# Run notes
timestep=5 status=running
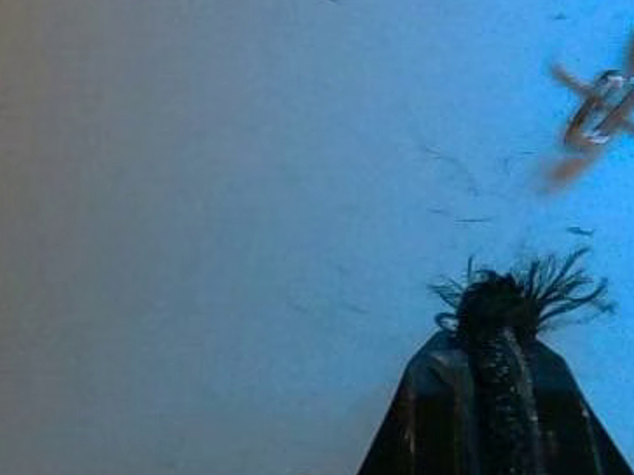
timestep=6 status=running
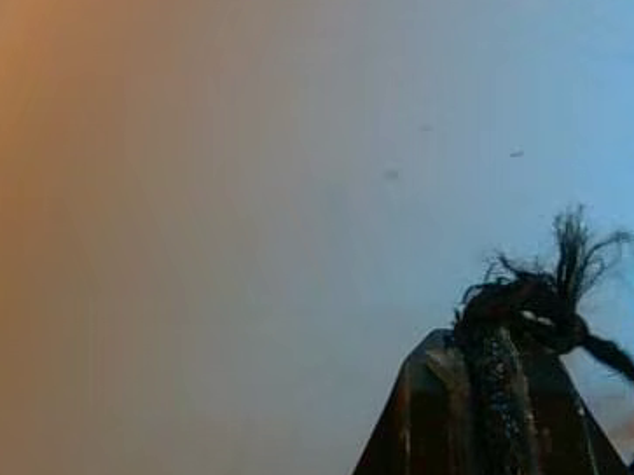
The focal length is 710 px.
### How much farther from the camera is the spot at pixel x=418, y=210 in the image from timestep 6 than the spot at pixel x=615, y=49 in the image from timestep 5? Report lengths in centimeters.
3.2

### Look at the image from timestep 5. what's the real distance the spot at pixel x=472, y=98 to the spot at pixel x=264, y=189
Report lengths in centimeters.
6.3

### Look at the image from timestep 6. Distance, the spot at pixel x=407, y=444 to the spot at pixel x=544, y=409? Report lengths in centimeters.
1.7

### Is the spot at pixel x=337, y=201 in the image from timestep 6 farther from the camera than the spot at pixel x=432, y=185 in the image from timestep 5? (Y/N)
Y

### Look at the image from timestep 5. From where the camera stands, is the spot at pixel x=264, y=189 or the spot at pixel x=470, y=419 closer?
spot at pixel x=470, y=419

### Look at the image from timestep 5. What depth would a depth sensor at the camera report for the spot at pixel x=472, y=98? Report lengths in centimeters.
16.7

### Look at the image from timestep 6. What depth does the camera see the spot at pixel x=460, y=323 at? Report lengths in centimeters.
9.6

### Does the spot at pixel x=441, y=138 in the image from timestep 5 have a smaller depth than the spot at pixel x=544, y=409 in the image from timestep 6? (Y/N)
N

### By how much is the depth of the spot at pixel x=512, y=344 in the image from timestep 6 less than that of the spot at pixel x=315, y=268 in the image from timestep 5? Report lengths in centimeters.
8.7

